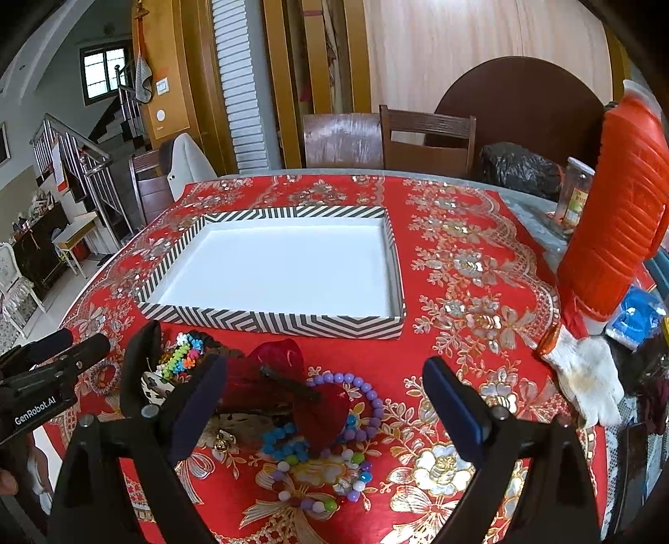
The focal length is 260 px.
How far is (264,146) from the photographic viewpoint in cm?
110.8

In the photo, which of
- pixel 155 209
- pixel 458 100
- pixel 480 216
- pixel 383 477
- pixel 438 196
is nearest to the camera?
pixel 383 477

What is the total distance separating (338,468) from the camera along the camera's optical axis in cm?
16.4

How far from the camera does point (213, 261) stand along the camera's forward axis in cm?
37.7

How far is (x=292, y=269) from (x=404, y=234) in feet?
0.624

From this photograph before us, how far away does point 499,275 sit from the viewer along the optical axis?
11.93 inches

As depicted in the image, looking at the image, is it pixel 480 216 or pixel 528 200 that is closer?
pixel 480 216

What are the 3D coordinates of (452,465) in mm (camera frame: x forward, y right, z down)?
(150, 105, 145)

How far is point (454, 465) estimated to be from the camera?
5.92 inches

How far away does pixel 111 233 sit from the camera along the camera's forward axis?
1.729m

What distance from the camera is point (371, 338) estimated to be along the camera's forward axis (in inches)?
10.03

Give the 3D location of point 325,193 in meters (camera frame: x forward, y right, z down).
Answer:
(0.531, 0.005, -0.201)

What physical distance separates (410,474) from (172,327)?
12.10 inches

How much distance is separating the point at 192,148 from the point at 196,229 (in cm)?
74.6

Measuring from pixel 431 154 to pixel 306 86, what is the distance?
0.674 metres

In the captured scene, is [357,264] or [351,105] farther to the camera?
[351,105]

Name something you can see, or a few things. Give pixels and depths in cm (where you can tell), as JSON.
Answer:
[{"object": "orange bottle", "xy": [619, 201]}, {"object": "white glove", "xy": [586, 377]}, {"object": "purple bead bracelet", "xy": [364, 389]}, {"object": "dark red bow", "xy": [310, 402], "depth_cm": 18.1}, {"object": "jar", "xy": [579, 197]}]

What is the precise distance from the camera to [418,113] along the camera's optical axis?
757 mm
